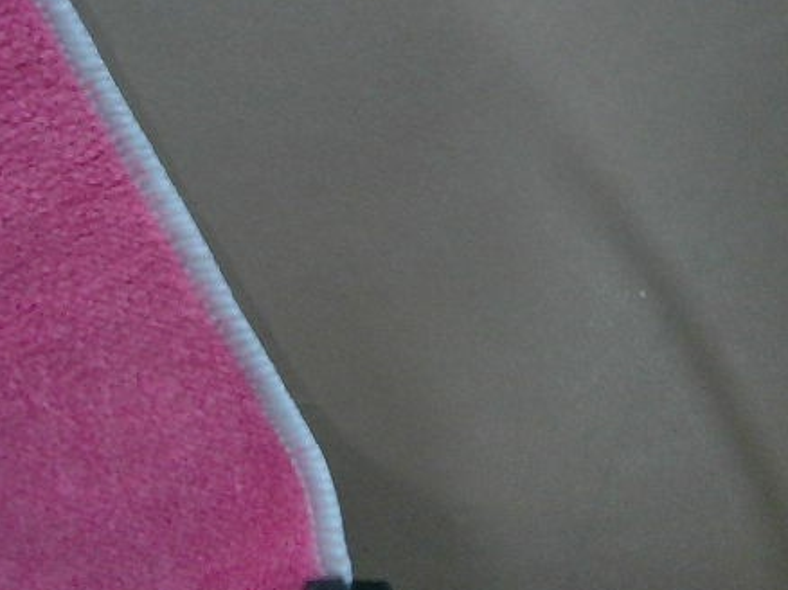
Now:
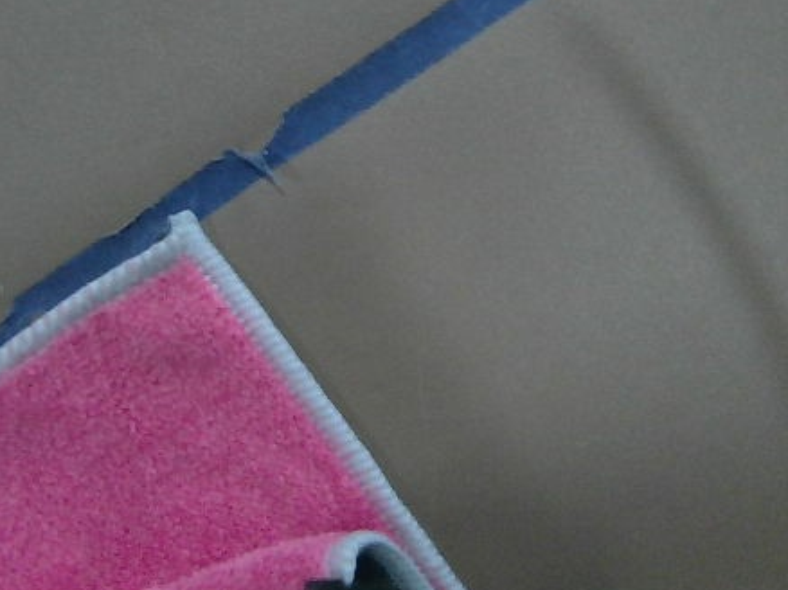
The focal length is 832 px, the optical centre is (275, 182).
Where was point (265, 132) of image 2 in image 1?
out of view
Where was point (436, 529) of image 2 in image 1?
[102, 28]
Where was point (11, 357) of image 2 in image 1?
out of view
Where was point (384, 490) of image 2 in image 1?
out of view
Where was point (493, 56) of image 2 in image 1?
out of view
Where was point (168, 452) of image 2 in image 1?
out of view
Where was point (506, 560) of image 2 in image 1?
[177, 70]
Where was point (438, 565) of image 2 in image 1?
[98, 66]
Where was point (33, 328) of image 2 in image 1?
out of view
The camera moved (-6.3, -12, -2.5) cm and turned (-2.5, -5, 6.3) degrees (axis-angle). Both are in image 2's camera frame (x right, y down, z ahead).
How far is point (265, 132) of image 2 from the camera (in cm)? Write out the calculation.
Match in image 1: out of view, so can't triangulate
Depth by eye ~ 19.6 cm
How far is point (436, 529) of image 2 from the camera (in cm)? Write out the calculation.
Match in image 1: (102, 28)
Lens distortion: small
Without the rotation = (102, 28) rotated by (2.5, 5, -6.3) degrees = (158, 9)
Shift in y = 9 - 529 = -520 px
Pixels from centre = 9 - 182 = -173 px
Depth = (focal length * move down - pixels from centre * move ahead) / shift = (832 * (-12) - (-173) * (-2.5)) / (-520) = (-9984 - 432.5) / (-520) = -10416.5 / (-520) = 20.0 cm
